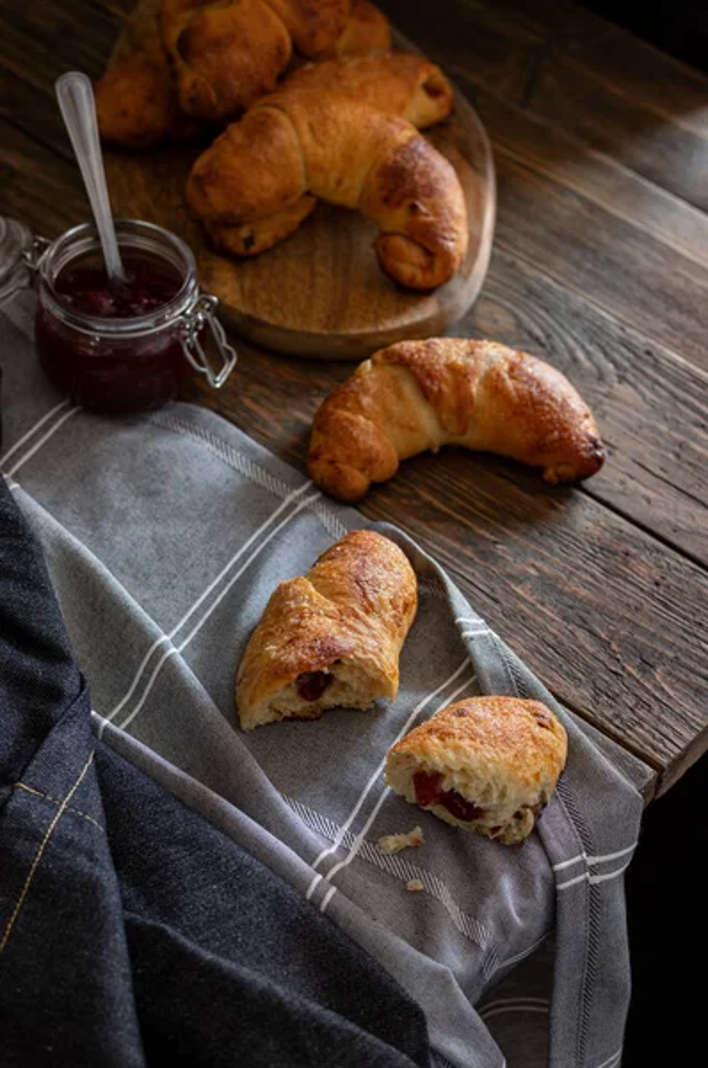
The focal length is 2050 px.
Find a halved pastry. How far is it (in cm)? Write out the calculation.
Pixel: (329, 634)
Edge pixels: (246, 728), (402, 552)
Apparent size = √((402 - 246)² + (728 - 552)²) = 235 px
True size ≈ 9.8 cm
Distance from the camera = focal length · true size / apparent size = 2050 · 9.8 / 235 = 85.5 cm
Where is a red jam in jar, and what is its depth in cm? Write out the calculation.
Pixel: (123, 319)
Edge pixels: (56, 242), (180, 388)
Apparent size = √((180 - 56)² + (388 - 242)²) = 192 px
True size ≈ 8.9 cm
Distance from the camera = focal length · true size / apparent size = 2050 · 8.9 / 192 = 95.0 cm
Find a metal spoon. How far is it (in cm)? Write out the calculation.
Pixel: (89, 161)
Edge pixels: (70, 72), (118, 282)
Apparent size = √((118 - 70)² + (282 - 72)²) = 215 px
True size ≈ 9.6 cm
Distance from the camera = focal length · true size / apparent size = 2050 · 9.6 / 215 = 91.5 cm
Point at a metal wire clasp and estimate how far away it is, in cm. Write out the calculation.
Pixel: (217, 335)
Edge pixels: (196, 299), (219, 388)
Apparent size = √((219 - 196)² + (388 - 299)²) = 92 px
True size ≈ 4.3 cm
Distance from the camera = focal length · true size / apparent size = 2050 · 4.3 / 92 = 95.8 cm
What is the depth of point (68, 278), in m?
0.95
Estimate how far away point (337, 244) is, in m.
1.04
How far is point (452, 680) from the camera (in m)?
0.88
